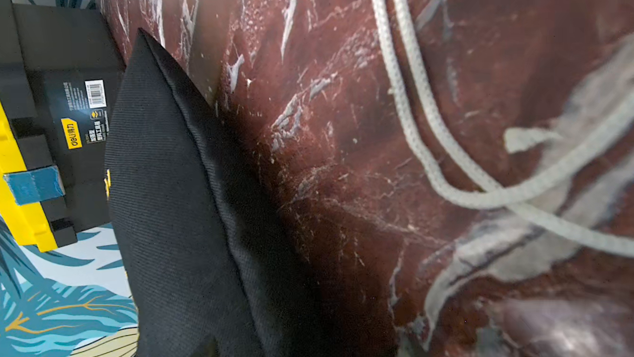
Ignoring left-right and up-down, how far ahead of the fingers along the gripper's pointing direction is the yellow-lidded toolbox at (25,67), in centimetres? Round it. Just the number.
30
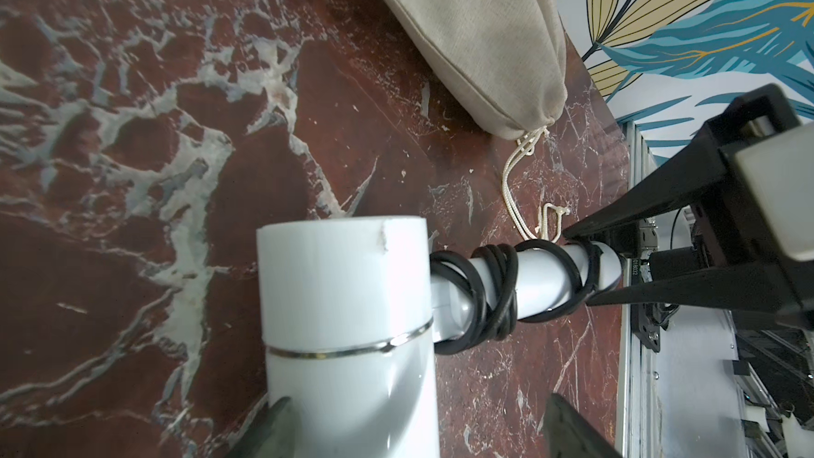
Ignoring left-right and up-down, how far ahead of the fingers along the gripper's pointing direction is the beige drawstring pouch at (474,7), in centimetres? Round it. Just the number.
19
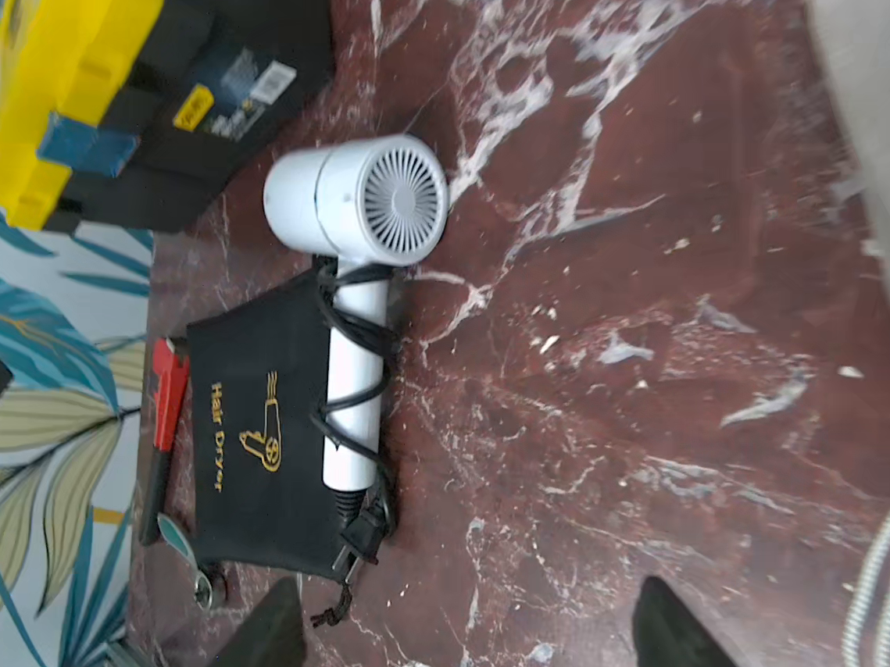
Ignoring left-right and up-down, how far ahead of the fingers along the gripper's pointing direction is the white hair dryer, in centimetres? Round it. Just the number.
21
